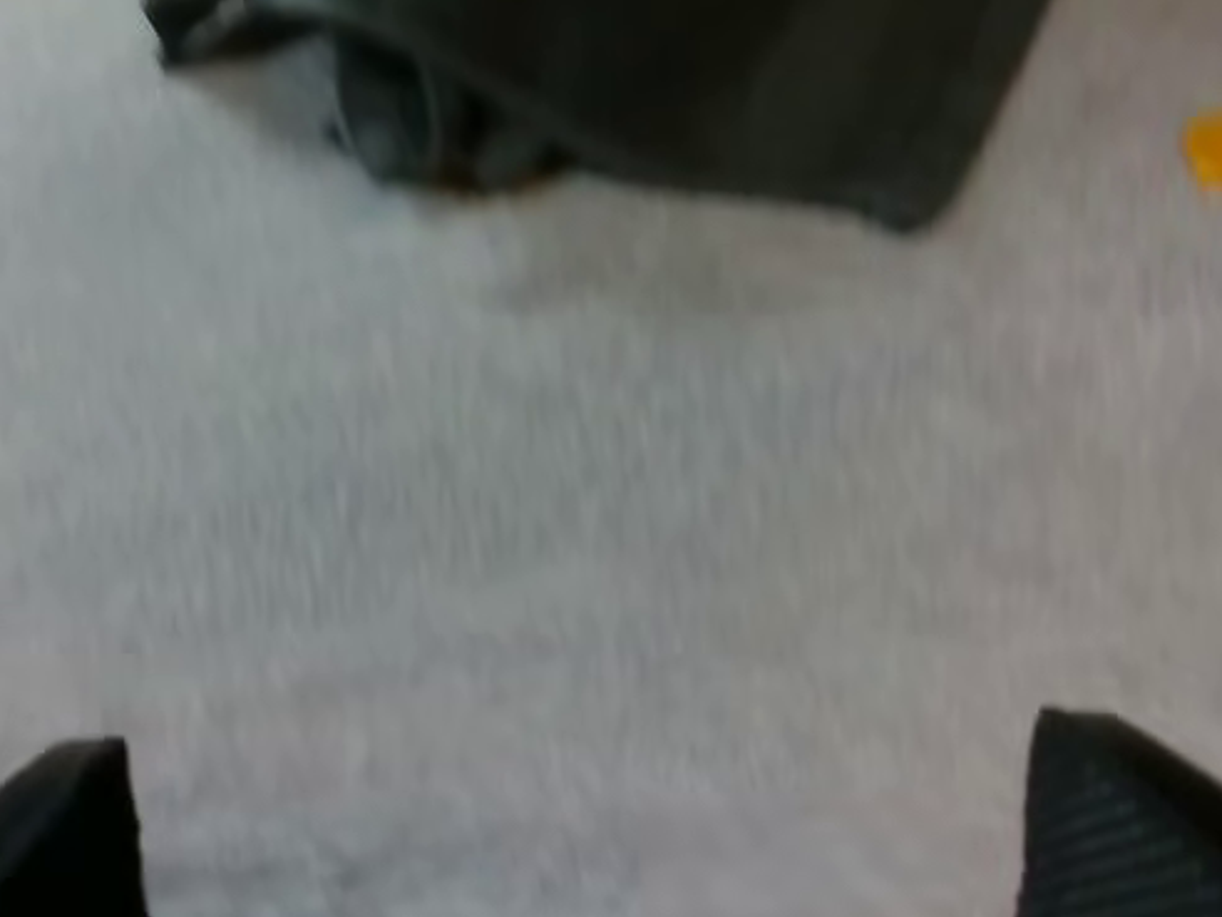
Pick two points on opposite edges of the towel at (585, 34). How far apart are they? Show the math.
Actual size ≈ 26.6 cm
Edges: (157, 34), (1034, 34)
Size in the image = 1034 − 157 = 877 px
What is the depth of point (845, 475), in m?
0.34
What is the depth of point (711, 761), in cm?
31.2
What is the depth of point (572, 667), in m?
0.33
